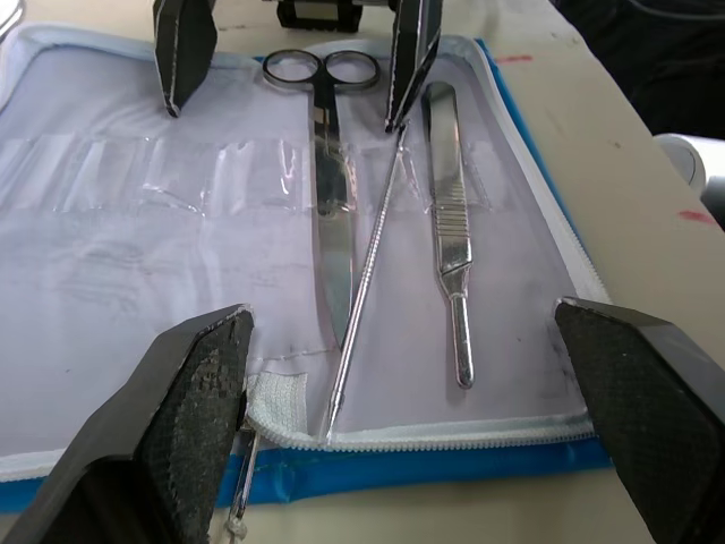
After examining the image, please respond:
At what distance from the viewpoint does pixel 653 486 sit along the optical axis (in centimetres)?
6.7

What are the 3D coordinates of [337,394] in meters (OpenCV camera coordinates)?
(-0.005, 0.025, 0.089)

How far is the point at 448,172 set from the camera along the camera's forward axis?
0.128 m

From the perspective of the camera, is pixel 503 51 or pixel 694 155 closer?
pixel 503 51

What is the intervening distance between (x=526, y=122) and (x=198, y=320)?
12.5 centimetres

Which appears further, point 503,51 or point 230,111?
point 503,51

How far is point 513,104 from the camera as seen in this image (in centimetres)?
15.6

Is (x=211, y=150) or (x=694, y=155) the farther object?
(x=694, y=155)

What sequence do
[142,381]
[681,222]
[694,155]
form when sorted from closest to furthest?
[142,381], [681,222], [694,155]

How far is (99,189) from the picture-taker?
12.2 centimetres

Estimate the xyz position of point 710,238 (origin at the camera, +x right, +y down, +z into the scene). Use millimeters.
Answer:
(95, -9, 120)

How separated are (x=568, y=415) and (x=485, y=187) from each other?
6.4 cm

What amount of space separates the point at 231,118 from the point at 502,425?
122 mm

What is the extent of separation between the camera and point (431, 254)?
11.1cm

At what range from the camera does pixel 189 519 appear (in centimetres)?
6.4

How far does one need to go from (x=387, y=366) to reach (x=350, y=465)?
0.069ft

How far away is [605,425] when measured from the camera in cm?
7.9

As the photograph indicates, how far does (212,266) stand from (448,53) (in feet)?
0.409

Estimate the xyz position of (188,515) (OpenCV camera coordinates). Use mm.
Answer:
(-25, 35, 64)

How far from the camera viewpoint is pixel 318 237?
114 mm

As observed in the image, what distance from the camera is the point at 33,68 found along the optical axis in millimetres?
152

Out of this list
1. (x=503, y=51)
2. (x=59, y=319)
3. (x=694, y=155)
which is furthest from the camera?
(x=694, y=155)

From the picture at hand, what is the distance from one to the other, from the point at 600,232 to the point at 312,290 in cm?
8.0
